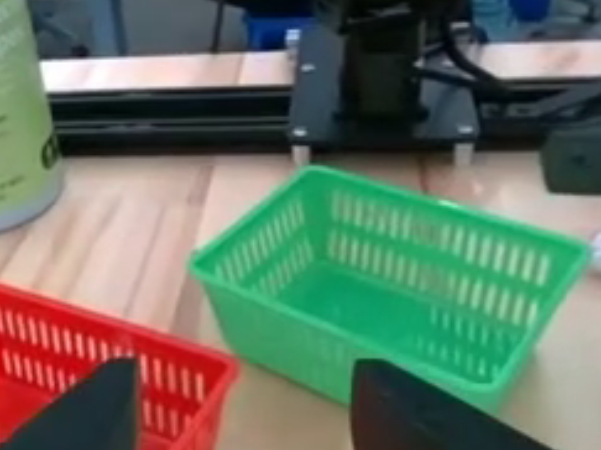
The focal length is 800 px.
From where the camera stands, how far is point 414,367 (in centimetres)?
31.7

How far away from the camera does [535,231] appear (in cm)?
38.4

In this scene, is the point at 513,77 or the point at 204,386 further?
the point at 513,77

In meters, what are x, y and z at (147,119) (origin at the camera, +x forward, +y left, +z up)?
(0.602, 0.118, 0.080)

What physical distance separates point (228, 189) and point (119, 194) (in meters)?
0.075

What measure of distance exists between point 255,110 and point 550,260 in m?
0.291

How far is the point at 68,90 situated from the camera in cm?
64.3

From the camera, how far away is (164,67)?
2.312 feet

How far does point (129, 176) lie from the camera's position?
558mm

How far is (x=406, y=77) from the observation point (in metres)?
0.544

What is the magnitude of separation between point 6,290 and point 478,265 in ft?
0.748

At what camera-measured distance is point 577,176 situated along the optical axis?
0.256 meters

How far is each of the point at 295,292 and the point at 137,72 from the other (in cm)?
33.7

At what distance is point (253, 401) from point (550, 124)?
299 mm

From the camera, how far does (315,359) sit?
1.176 feet

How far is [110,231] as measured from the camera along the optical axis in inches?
19.77

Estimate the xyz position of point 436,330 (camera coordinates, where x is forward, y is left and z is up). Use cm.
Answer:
(41.8, -6.6, -5.4)

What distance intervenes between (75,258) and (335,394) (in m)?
0.197

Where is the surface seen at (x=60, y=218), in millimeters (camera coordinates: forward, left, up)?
(517, 160, 4)
